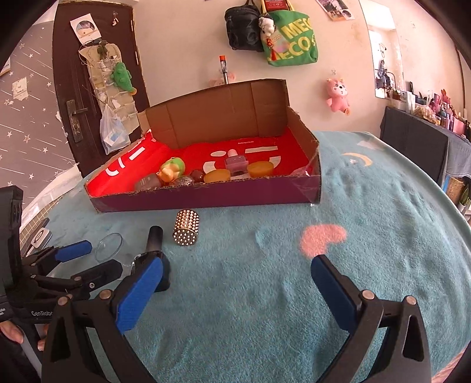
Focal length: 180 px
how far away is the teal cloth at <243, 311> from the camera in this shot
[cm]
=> about 11.4 centimetres
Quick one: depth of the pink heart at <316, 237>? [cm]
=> about 15.5 centimetres
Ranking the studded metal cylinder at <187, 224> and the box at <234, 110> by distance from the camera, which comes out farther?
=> the box
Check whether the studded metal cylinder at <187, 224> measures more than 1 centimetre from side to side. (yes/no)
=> yes
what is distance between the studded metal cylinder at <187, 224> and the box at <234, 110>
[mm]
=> about 312 millimetres
